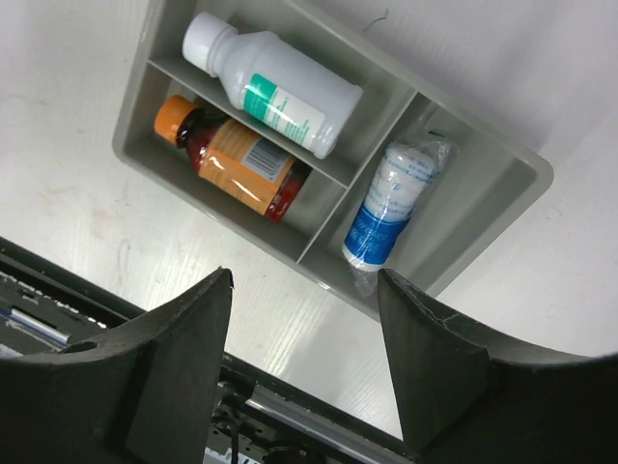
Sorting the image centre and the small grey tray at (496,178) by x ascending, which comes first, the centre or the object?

the centre

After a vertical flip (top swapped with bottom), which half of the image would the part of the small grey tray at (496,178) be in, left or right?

right

